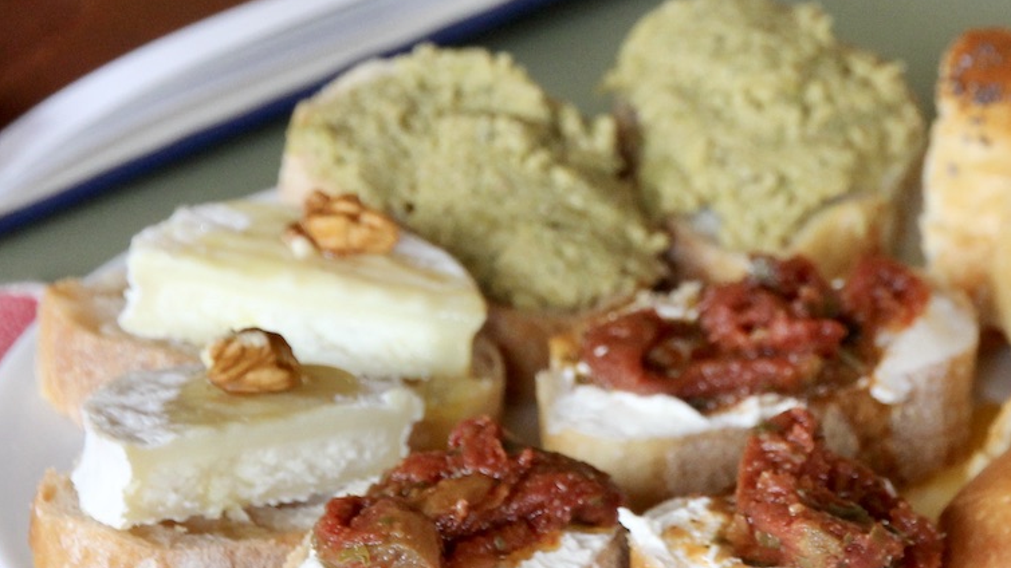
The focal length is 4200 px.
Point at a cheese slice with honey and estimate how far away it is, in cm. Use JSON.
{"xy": [301, 292], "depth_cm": 72.9}
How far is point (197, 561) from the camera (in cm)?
68.6
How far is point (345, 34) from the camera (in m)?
0.880
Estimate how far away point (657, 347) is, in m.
0.724
